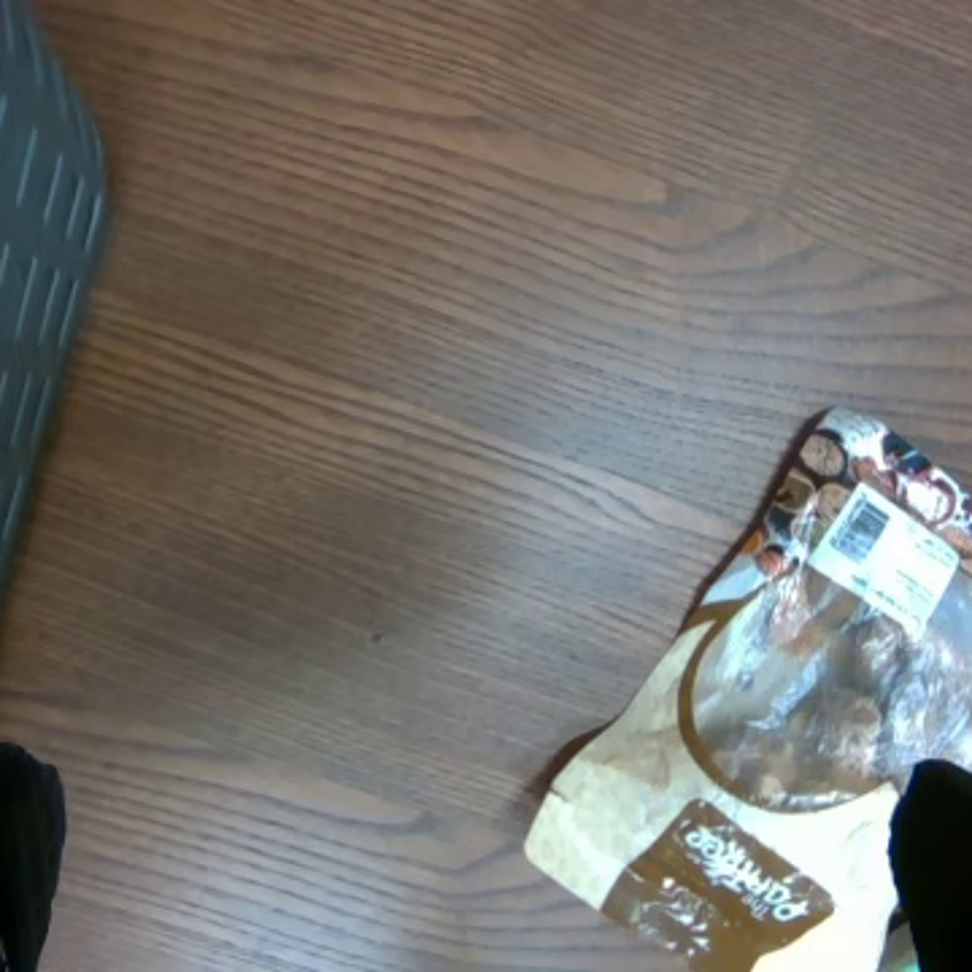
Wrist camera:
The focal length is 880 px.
What distance separates the white label at [884, 557] from the camera?
Answer: about 346 mm
how wide the white label at [884, 557] is?
Answer: about 50 mm
